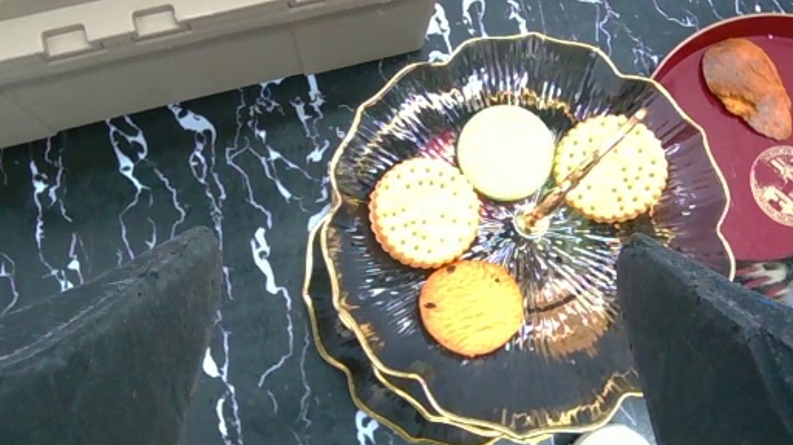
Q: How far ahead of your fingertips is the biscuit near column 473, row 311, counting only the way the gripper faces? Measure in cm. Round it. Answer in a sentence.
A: The remaining forward travel before the fingers are even with the biscuit near column 473, row 311 is 5cm.
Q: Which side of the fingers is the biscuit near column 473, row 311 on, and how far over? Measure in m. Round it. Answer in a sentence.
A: To be in line with the biscuit near column 473, row 311, the fingertips should slide 0.02m to the right.
